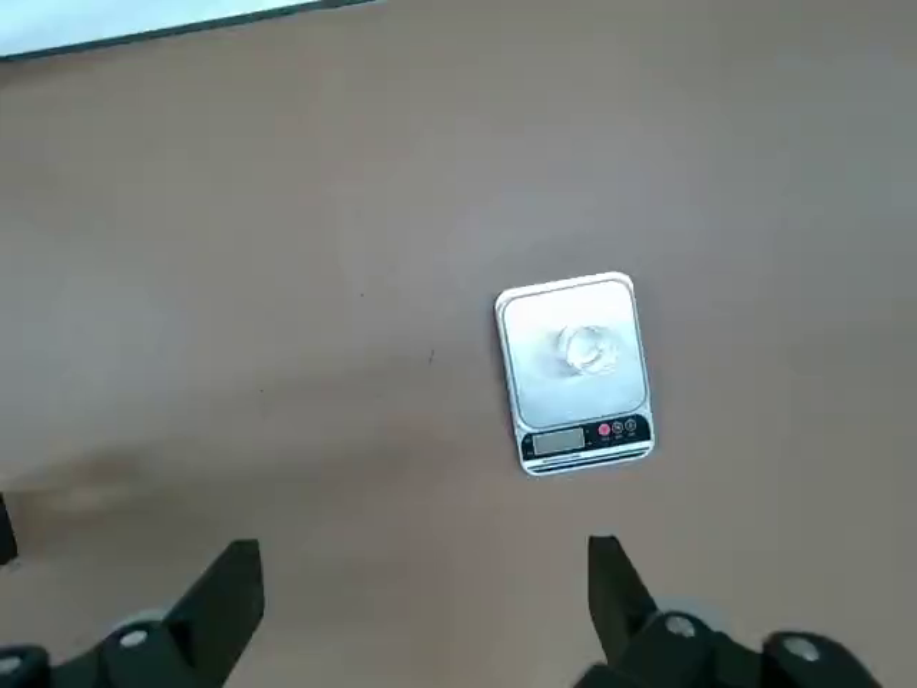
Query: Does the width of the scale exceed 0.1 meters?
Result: yes
